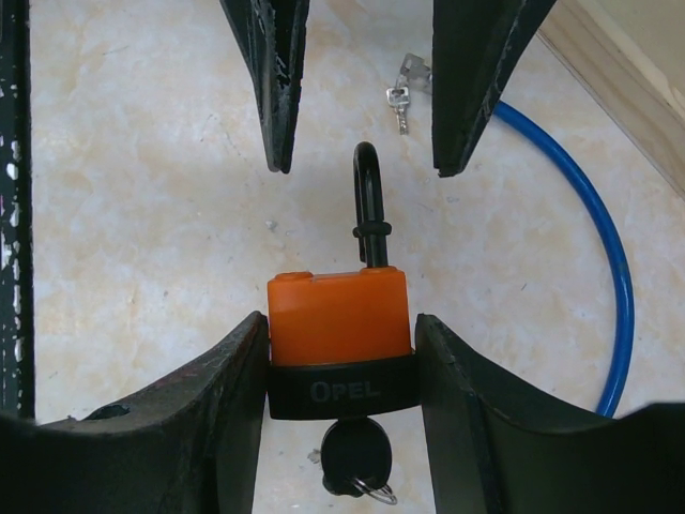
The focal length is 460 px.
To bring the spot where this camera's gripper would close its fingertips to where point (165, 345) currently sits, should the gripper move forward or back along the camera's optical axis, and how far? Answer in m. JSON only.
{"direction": "forward", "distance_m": 0.179}

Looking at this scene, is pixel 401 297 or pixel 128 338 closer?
pixel 401 297

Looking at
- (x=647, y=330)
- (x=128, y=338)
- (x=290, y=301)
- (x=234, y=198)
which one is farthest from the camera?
(x=647, y=330)

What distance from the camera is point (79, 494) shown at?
0.154ft

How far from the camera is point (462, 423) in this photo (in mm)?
83

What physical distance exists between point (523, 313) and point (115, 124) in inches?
13.62

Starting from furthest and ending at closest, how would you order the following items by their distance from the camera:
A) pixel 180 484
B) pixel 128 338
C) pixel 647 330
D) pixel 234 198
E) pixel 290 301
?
1. pixel 647 330
2. pixel 234 198
3. pixel 128 338
4. pixel 290 301
5. pixel 180 484

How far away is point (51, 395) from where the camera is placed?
12.35 inches

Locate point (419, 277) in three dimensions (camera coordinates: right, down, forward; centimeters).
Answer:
(6.0, 1.6, 35.8)

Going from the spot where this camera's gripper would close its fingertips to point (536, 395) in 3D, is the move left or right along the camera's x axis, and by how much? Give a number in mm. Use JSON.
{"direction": "right", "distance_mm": 33}

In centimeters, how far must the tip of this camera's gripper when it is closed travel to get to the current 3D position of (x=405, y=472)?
23.2

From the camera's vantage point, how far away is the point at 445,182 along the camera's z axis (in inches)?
14.76

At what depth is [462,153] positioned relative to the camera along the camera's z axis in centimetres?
14.1

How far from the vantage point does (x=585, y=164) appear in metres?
0.394

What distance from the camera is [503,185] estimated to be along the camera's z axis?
381 millimetres

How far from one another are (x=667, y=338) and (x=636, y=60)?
230 mm

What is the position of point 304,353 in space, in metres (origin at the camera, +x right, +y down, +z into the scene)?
(-0.011, 0.027, 0.132)

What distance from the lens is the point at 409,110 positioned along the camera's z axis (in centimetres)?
38.2

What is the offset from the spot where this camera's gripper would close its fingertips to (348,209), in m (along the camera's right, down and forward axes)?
(0.003, -0.058, 0.212)

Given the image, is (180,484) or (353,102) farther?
(353,102)

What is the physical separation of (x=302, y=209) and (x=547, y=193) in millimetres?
207

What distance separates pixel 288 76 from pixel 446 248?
0.270 meters

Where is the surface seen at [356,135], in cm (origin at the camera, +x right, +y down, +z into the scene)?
(1.2, -9.7, 37.2)

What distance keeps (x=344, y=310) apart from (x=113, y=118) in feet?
0.992

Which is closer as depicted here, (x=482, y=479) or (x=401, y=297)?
(x=482, y=479)

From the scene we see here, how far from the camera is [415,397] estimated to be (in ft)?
0.439

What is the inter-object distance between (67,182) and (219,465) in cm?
32.4
